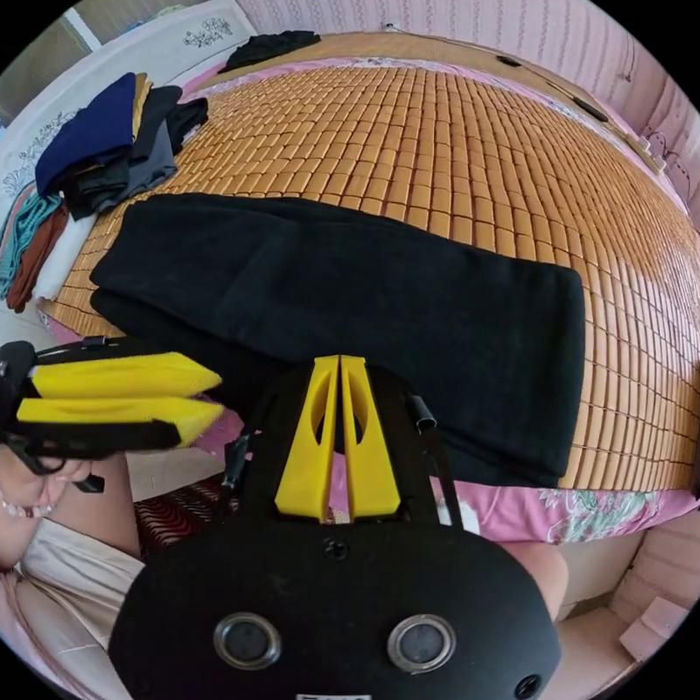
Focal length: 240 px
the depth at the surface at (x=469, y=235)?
8.9 inches
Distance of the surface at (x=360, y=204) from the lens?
9.7 inches
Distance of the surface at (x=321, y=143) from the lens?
11.4 inches
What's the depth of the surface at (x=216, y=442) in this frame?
8.6 inches
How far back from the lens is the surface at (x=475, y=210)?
9.2 inches
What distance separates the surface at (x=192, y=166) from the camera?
12.6 inches
